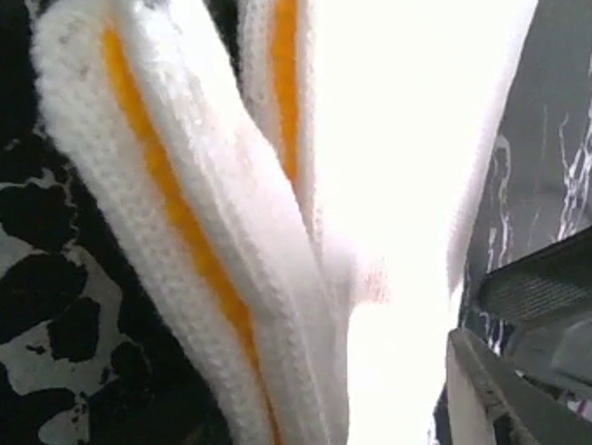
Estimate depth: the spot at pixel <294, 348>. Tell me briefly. 0.099 m or so.
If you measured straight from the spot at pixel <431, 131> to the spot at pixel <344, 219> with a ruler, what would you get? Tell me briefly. Roughly 0.042 m in a straight line.
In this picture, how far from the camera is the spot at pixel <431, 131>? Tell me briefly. 0.158 m.
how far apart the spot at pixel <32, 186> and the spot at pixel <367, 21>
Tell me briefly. Roughly 0.064 m.
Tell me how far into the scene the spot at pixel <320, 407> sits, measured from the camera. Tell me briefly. Somewhere near 0.105 m.
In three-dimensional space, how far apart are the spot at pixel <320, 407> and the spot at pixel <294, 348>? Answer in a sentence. It comes to 0.012 m.
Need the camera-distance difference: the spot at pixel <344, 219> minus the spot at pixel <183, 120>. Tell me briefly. 0.045 m more distance.
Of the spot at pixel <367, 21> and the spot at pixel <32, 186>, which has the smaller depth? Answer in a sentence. That would be the spot at pixel <32, 186>.
